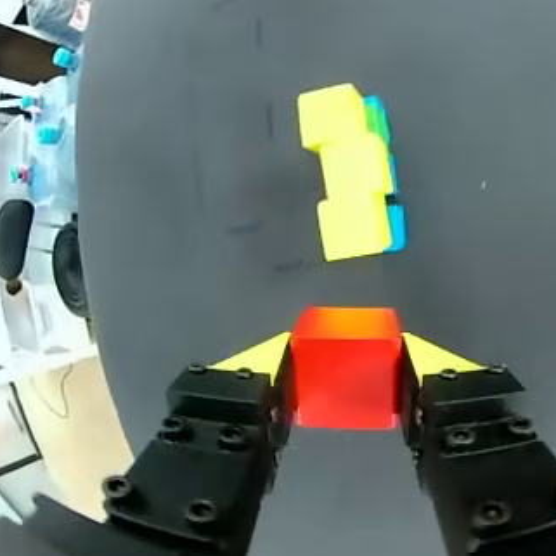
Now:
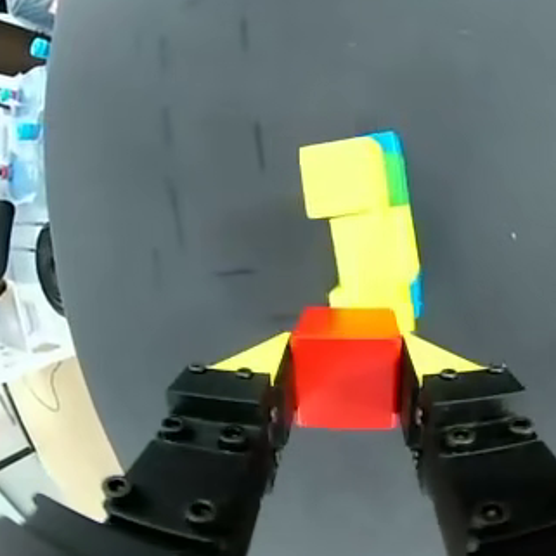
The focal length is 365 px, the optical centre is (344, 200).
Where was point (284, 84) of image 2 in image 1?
[292, 73]
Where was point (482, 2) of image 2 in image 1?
[458, 0]
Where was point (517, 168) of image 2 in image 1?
[490, 136]
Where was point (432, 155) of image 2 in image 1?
[415, 126]
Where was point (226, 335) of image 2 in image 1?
[235, 294]
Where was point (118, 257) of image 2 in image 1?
[140, 229]
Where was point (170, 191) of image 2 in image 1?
[192, 167]
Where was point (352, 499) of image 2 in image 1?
[349, 465]
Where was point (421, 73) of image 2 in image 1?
[406, 60]
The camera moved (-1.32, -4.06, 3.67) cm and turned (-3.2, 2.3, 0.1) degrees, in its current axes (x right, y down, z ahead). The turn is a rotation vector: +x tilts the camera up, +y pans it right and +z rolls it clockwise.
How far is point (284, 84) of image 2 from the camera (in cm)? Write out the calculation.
Match in image 1: (292, 73)
Lens distortion: too large to triangulate
Depth by eye ≈ 24.7 cm
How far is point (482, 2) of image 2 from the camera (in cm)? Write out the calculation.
Match in image 1: (458, 0)
Lens distortion: too large to triangulate
Depth by eye ≈ 21.2 cm
